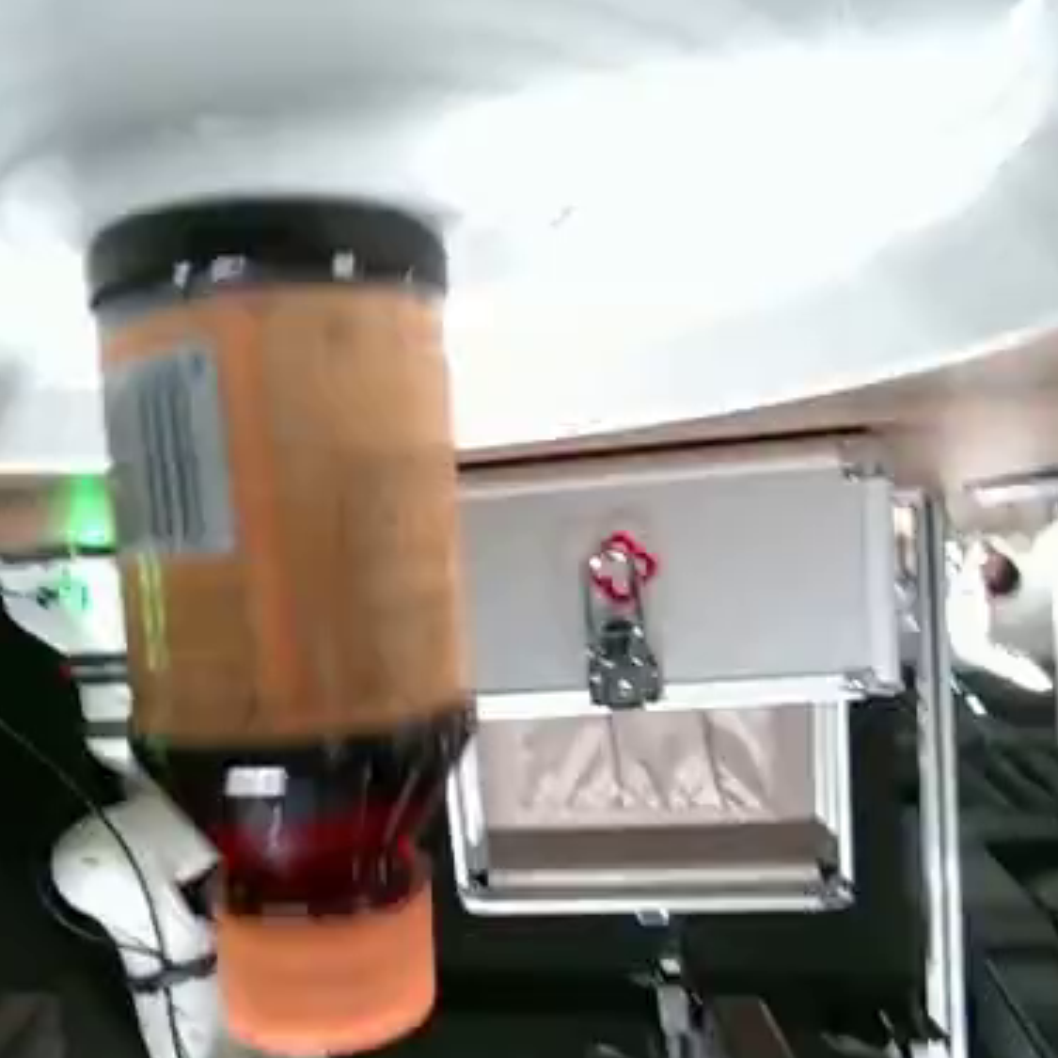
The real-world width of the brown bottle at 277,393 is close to four centimetres.
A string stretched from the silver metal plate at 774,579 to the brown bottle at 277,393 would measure forty-one centimetres.
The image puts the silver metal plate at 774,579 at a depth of fifty centimetres.
